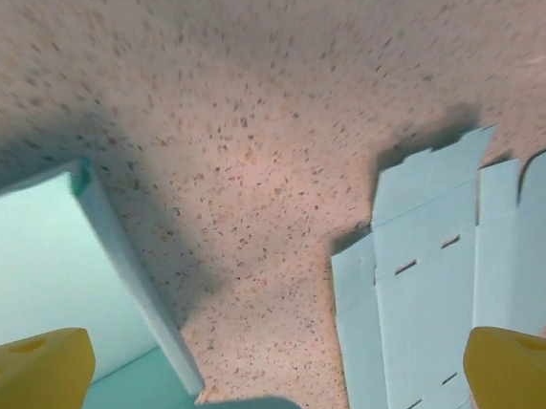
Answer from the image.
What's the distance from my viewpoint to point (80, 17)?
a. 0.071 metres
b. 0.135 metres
b. 0.135 metres
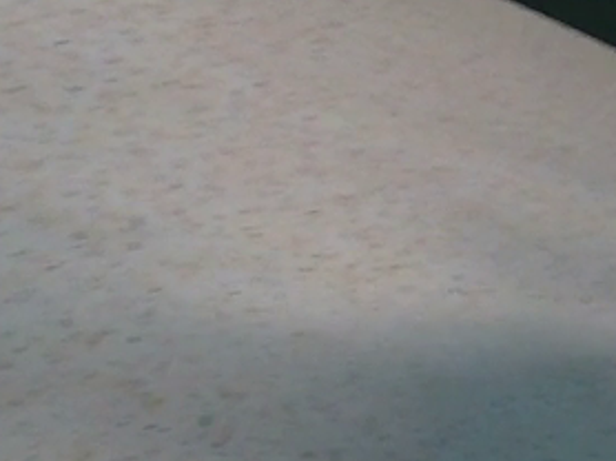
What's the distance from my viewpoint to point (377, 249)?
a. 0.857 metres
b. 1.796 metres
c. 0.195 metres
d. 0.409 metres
d. 0.409 metres
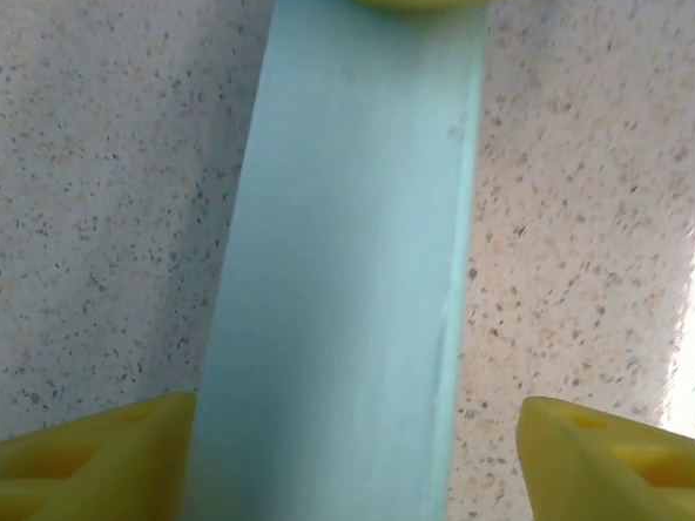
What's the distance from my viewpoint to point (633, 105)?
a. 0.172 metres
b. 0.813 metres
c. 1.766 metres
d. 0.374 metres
a. 0.172 metres
